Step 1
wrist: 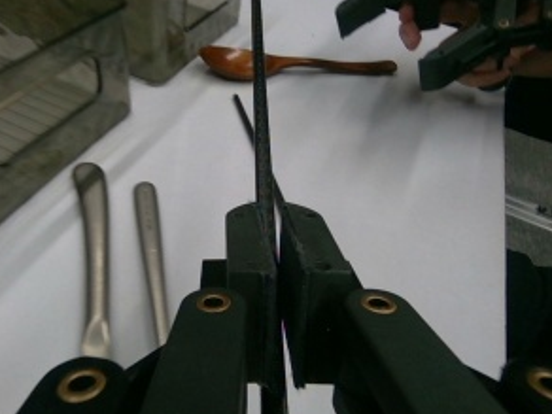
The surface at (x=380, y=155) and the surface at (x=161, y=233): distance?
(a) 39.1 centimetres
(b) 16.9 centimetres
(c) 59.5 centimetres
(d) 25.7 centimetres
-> (b)
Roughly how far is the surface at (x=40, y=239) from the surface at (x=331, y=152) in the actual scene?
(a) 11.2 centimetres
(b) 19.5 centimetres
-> (b)
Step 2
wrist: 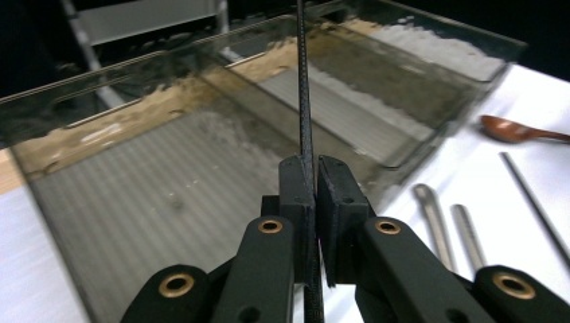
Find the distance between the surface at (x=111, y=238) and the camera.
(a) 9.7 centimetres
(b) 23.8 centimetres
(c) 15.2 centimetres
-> (b)
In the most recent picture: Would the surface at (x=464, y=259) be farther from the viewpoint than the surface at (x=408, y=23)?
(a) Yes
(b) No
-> (b)
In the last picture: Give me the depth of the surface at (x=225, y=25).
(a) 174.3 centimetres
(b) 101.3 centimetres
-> (a)
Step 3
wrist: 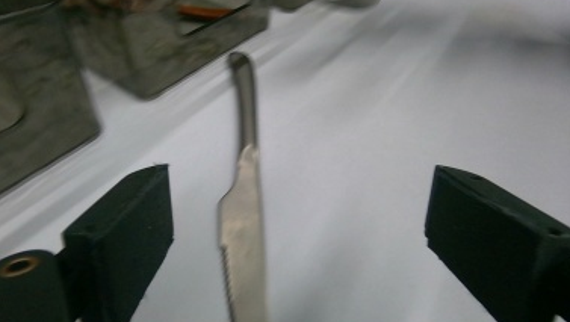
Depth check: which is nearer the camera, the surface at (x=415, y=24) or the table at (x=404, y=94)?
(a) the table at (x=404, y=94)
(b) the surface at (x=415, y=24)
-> (a)
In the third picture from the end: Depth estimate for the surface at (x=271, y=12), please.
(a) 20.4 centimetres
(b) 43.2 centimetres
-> (b)
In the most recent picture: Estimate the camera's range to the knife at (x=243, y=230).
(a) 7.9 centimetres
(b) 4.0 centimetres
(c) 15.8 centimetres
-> (c)
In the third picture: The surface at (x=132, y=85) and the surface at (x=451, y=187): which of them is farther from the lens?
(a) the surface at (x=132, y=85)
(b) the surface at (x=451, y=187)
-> (a)
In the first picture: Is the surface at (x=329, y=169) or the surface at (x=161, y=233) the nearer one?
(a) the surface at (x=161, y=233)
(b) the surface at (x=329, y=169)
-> (a)
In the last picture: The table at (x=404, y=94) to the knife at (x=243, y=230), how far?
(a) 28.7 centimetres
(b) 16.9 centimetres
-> (b)
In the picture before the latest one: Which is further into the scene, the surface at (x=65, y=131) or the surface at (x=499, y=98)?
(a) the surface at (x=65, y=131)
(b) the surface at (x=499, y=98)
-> (b)
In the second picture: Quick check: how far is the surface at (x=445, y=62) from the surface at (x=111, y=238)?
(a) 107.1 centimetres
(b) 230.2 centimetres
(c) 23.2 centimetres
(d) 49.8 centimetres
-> (d)
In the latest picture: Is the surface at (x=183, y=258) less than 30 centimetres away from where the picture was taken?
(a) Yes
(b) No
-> (a)
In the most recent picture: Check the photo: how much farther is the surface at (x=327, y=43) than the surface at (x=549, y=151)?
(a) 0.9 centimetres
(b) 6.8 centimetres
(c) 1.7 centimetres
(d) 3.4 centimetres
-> (b)
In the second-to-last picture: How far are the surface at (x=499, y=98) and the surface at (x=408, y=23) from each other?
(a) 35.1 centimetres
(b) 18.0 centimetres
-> (b)
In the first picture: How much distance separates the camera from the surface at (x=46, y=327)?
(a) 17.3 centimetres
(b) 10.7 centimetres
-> (a)
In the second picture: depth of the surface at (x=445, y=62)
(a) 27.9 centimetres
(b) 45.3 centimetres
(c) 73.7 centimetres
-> (b)
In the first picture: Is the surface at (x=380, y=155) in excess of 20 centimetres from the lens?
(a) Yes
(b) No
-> (a)
